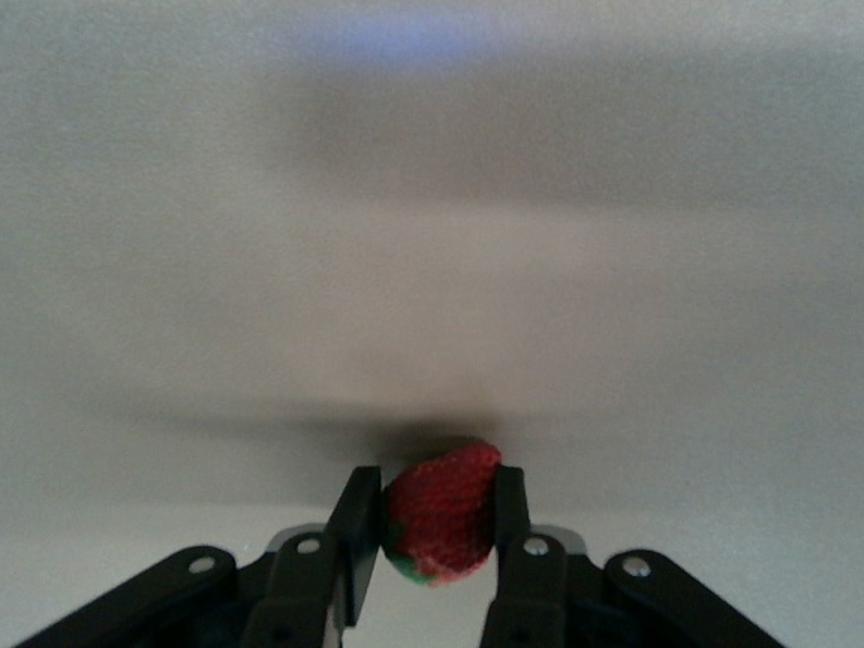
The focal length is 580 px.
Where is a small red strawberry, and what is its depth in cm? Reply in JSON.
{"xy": [439, 502], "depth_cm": 14.3}
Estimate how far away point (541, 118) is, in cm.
12.2
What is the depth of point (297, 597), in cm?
9.6
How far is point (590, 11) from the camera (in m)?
0.114
